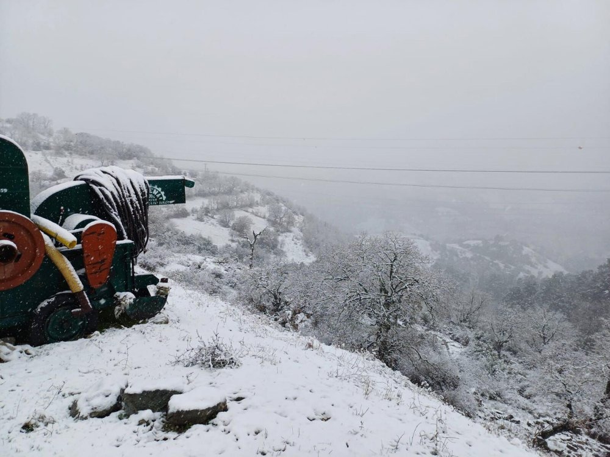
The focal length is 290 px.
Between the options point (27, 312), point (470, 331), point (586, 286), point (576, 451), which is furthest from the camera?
point (586, 286)

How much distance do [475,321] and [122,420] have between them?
137 feet

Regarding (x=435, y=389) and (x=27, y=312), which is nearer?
(x=27, y=312)

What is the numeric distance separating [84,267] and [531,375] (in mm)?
29759

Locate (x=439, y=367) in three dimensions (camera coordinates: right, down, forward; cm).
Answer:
(810, 840, 1752)

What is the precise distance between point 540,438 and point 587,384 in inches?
356

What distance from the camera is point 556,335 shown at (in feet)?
104

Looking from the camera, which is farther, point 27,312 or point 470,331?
point 470,331

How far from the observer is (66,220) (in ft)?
17.0

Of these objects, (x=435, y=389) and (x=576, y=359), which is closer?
(x=435, y=389)

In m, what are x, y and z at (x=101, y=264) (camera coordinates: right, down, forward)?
(-3.66, 0.64, 5.23)

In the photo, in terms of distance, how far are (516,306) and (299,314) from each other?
130ft

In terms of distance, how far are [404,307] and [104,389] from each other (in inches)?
639

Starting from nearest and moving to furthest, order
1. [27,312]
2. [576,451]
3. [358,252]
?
[27,312]
[576,451]
[358,252]

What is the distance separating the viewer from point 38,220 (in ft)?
15.3

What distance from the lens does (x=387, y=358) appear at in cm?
1575

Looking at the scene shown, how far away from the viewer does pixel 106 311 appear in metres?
5.67

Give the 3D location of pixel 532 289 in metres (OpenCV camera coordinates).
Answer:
(42.01, 11.22, 53.75)

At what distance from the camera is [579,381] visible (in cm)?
1792

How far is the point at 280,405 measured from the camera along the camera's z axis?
3.99 meters

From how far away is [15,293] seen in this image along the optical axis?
4.52 meters

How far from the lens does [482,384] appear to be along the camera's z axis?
20156 millimetres

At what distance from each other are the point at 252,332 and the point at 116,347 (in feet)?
9.95
